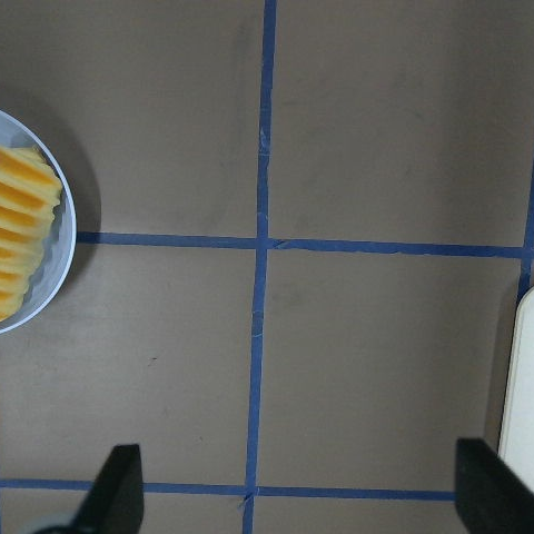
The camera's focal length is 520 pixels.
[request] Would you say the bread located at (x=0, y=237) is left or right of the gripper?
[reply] That's left.
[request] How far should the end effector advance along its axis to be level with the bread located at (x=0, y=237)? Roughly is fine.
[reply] 0.26 metres ahead.
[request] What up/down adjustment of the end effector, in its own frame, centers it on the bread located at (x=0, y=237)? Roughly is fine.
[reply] Go 0.05 metres up.
